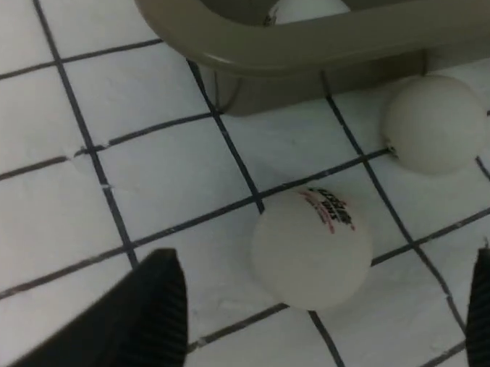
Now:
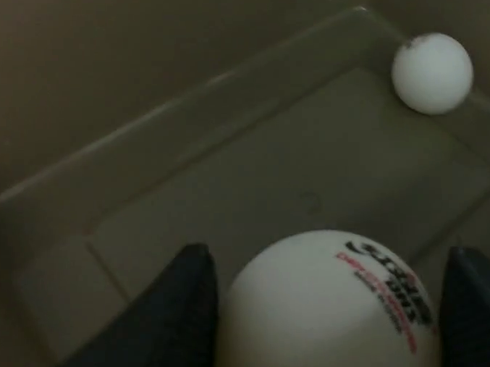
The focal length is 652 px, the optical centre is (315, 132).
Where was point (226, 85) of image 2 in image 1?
out of view
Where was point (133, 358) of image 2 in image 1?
on the gripper
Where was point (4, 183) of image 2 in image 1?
out of view
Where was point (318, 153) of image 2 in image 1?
out of view
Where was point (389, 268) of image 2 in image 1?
on the gripper
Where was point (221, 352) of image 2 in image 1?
on the gripper
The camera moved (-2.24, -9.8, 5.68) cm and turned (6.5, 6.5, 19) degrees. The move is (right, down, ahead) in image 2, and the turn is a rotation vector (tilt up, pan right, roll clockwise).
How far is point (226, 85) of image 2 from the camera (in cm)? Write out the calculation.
Same point in image 1: out of view, so can't triangulate
Estimated depth ≈ 32.6 cm
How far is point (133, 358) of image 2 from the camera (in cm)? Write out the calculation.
Same point in image 1: it moves with the camera, so can't triangulate
Estimated depth ≈ 8.0 cm
